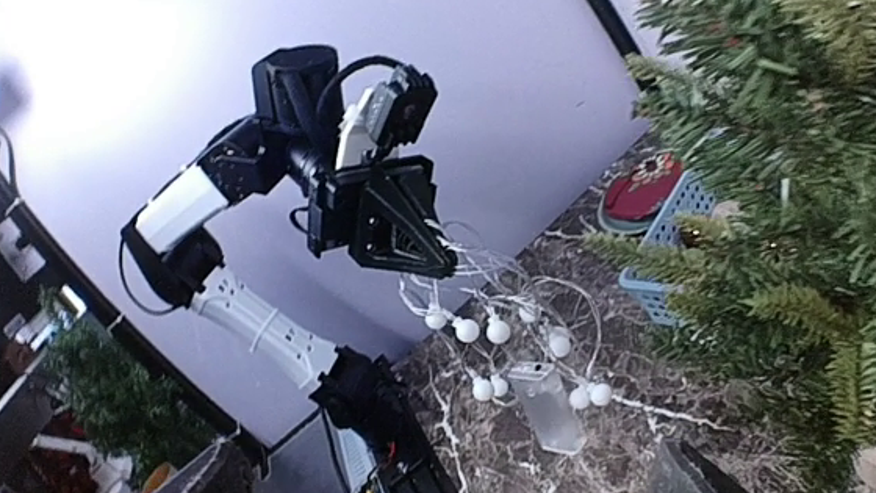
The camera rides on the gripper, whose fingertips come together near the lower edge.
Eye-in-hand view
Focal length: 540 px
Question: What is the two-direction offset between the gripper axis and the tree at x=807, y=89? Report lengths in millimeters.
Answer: right: 116 mm / up: 59 mm

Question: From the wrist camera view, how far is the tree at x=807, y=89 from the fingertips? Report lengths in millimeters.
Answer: 156 mm

